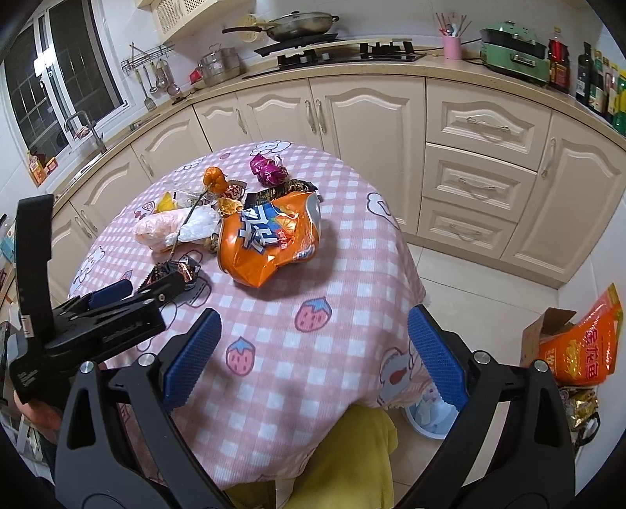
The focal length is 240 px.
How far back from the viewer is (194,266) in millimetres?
228

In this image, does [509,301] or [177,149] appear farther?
[177,149]

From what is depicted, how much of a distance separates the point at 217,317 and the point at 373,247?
0.149 m

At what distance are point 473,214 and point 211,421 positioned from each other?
3.106 ft

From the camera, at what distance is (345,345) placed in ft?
0.523

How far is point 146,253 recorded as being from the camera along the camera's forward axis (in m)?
0.285

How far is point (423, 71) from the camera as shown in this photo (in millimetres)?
509

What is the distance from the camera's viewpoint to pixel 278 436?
0.121m

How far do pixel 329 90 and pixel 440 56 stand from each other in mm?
587

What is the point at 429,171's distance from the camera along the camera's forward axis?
2.467ft

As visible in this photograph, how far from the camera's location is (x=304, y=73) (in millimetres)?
704

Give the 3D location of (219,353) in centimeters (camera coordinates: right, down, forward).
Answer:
(-7.8, 9.2, 17.1)

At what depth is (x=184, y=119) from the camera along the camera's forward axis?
1100 millimetres

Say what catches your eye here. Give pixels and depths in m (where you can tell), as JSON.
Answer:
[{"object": "orange bag", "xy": [270, 243], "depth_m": 0.210}, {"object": "blue bin", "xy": [430, 419]}, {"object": "black wrapper", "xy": [176, 269]}]

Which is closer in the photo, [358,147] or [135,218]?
[135,218]

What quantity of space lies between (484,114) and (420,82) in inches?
8.28

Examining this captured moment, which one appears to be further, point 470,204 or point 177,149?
point 177,149

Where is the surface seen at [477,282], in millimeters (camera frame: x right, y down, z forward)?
(704, 179, 865)
